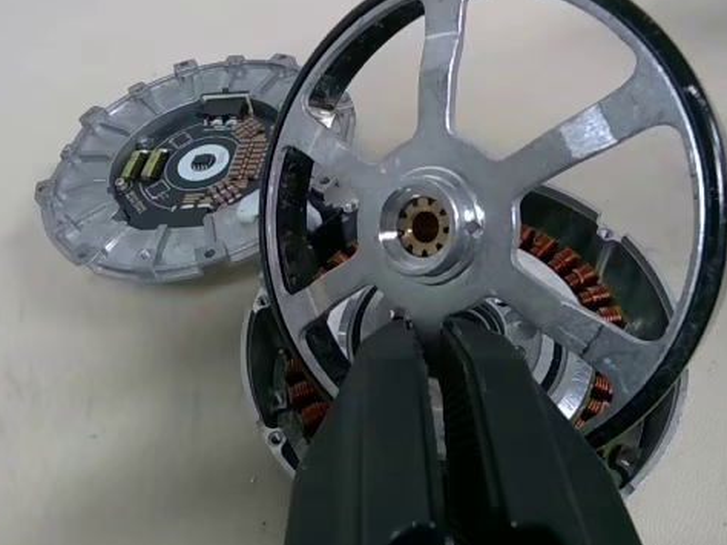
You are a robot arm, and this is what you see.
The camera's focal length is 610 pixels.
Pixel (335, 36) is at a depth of 11 centimeters.
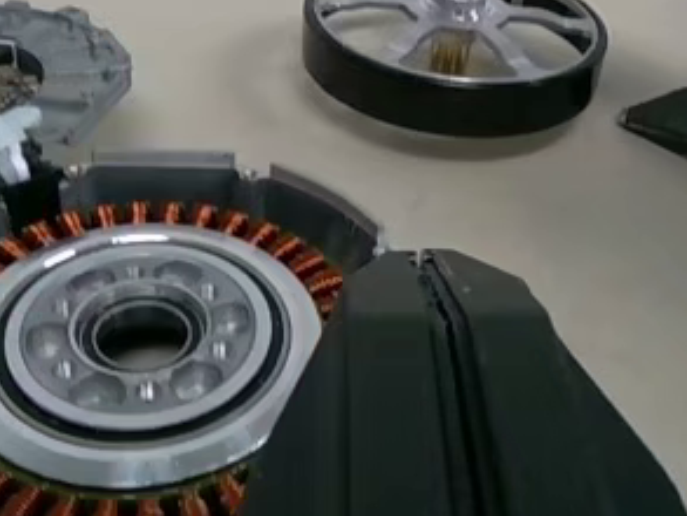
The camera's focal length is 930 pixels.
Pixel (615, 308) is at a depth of 20 centimeters.
